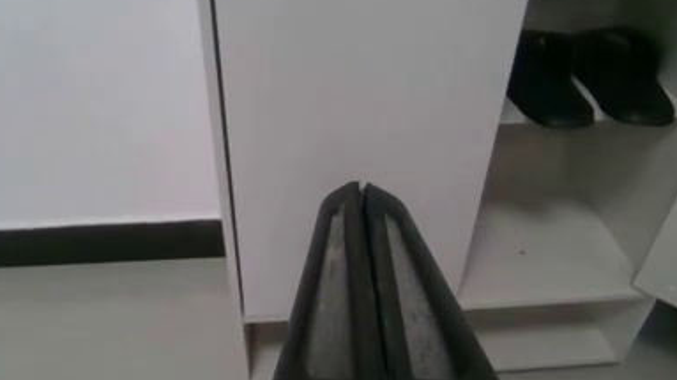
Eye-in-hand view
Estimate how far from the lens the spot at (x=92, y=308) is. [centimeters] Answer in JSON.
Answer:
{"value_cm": 87.5}
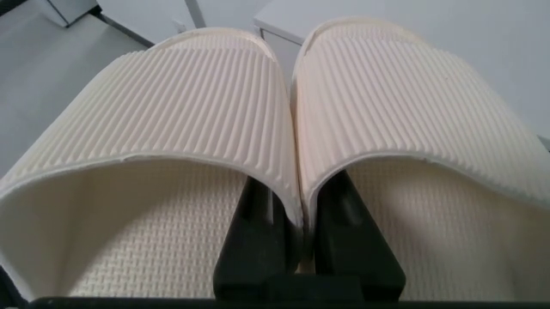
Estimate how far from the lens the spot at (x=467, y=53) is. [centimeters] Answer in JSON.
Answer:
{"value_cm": 31.3}
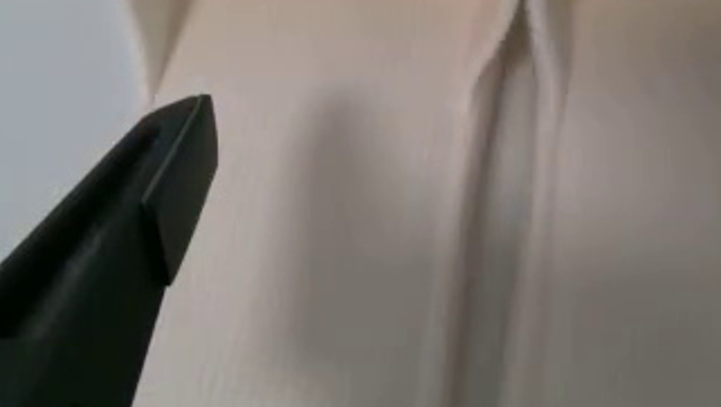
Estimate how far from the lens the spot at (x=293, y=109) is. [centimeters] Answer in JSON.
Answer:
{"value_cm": 20.8}
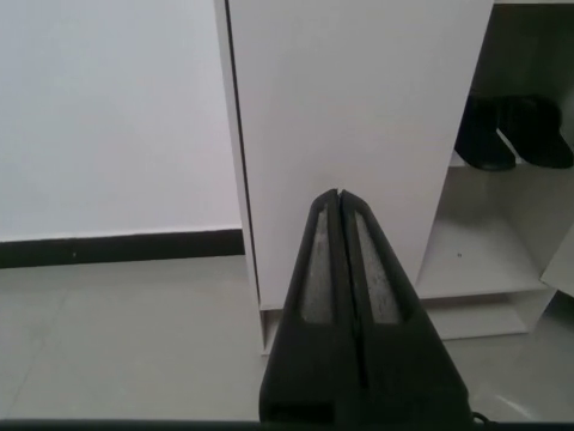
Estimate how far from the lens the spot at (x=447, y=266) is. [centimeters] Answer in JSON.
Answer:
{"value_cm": 71.6}
